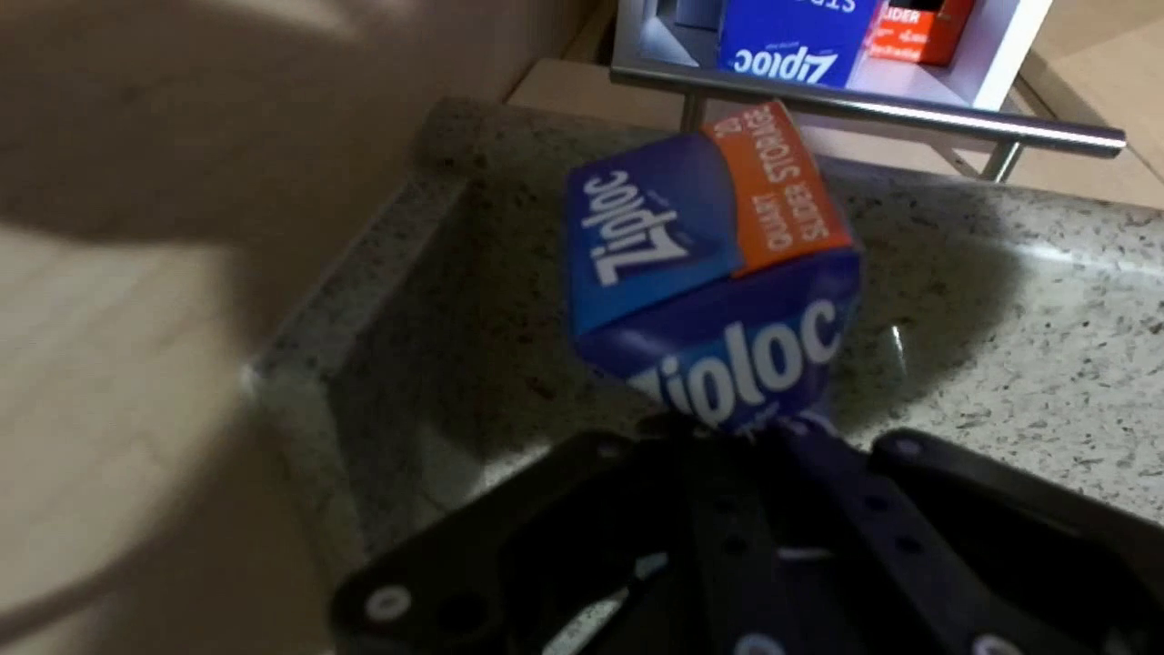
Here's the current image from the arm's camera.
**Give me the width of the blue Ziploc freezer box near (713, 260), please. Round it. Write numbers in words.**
two inches

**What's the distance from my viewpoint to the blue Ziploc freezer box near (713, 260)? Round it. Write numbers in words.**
five inches

